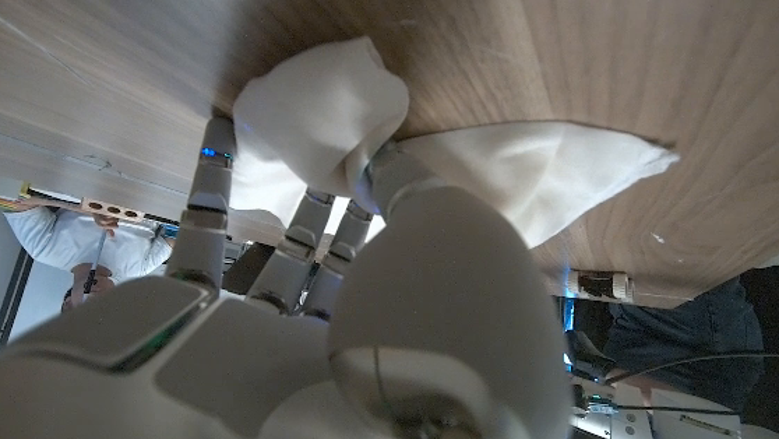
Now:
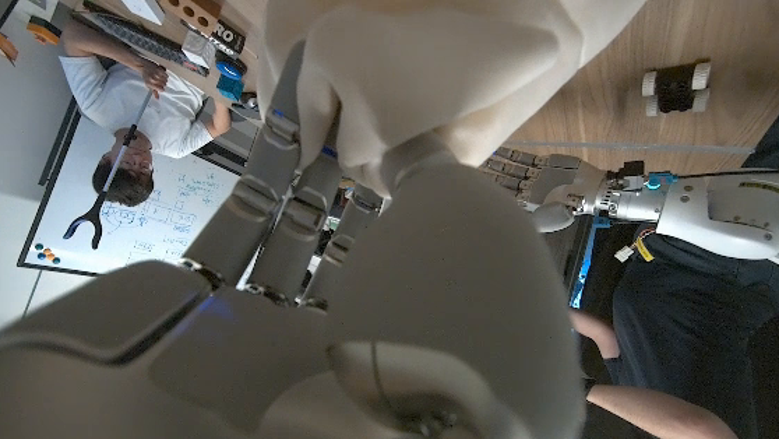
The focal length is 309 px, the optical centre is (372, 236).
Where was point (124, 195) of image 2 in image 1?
hidden
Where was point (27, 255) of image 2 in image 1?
out of view
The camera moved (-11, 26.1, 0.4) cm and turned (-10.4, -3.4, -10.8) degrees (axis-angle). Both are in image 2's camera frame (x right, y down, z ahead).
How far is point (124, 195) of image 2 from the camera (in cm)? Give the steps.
Match in image 1: hidden, so can't triangulate
Estimated depth ~ 137.9 cm
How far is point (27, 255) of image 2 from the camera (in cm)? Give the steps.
Match in image 1: out of view, so can't triangulate
Estimated depth ~ 140.9 cm
